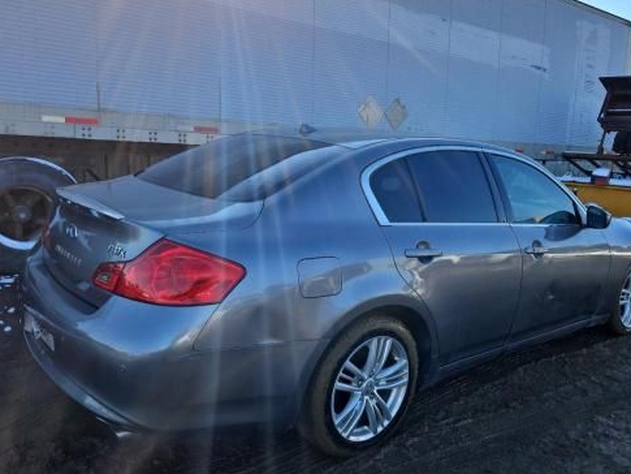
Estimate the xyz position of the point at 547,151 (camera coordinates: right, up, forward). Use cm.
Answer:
(447, 164, 1046)

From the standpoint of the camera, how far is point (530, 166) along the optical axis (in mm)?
3666

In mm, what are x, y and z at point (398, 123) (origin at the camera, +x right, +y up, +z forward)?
(1175, 1602, 7745)

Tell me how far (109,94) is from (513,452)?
4701mm

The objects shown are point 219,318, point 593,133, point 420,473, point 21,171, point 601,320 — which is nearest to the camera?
point 219,318

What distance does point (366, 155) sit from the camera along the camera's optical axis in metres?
2.81

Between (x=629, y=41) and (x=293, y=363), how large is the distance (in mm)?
12991

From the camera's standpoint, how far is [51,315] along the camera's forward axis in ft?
8.03

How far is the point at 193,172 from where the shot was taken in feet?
10.0

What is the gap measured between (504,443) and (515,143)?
25.6 feet

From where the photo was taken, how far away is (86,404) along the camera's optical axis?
2276 mm

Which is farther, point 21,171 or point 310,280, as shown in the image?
point 21,171

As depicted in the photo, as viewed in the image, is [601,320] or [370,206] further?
[601,320]

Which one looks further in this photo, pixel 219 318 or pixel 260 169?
pixel 260 169

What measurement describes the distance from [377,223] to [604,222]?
2.11m

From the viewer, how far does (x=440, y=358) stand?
2960mm

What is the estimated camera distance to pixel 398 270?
264cm

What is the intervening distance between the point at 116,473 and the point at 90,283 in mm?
867

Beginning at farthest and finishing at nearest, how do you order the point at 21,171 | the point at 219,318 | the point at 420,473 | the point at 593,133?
the point at 593,133, the point at 21,171, the point at 420,473, the point at 219,318

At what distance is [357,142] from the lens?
9.66 feet

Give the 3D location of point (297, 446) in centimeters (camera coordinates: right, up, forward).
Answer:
(-9, -104, 278)

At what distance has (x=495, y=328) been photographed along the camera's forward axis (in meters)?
3.19

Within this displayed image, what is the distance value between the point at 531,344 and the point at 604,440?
780 mm
